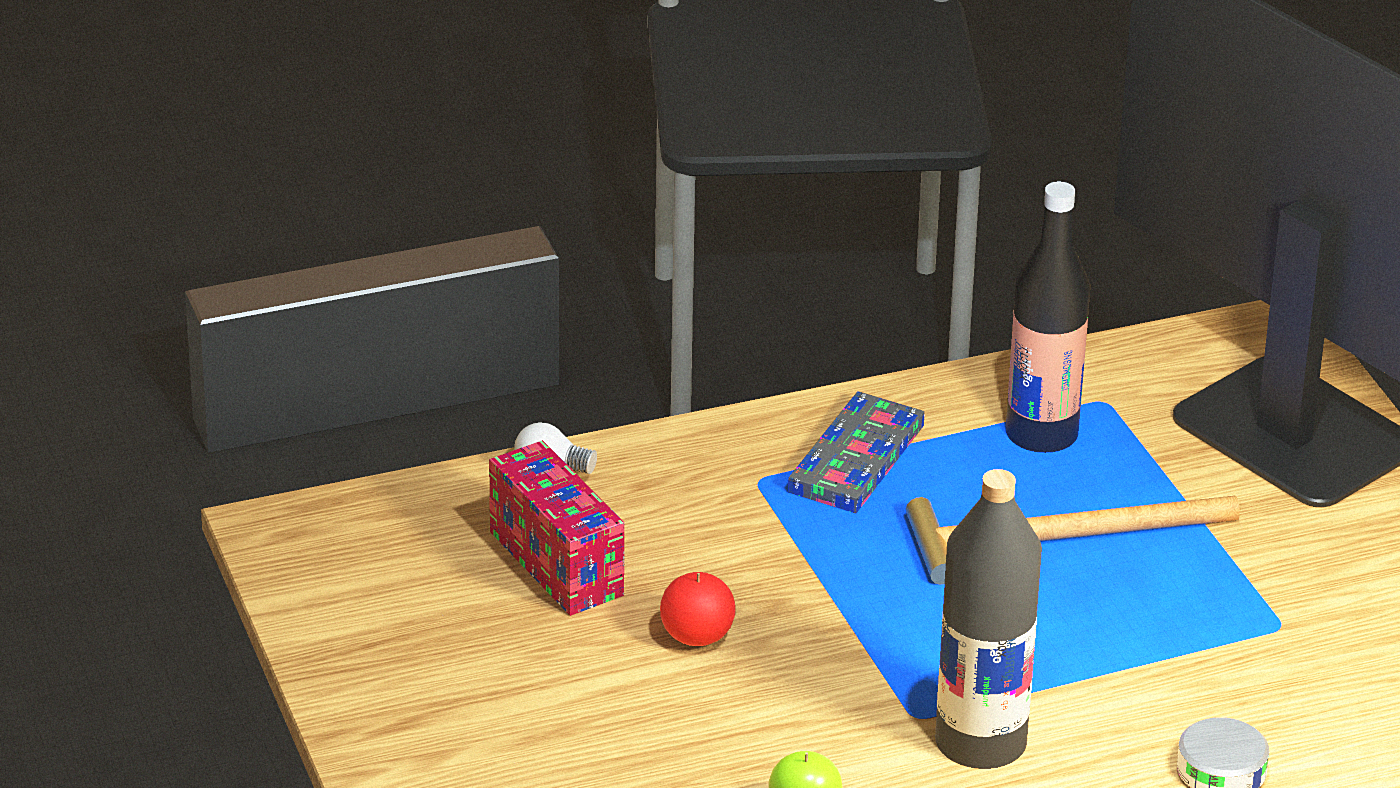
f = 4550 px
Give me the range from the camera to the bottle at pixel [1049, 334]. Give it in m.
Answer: That's 4.62 meters.
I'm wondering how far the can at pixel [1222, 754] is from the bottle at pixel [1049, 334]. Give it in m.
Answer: 0.55 meters or so.
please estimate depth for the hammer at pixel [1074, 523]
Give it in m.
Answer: Its depth is about 4.57 meters.
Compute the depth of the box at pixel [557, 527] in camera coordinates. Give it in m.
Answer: 4.44 meters from the camera.
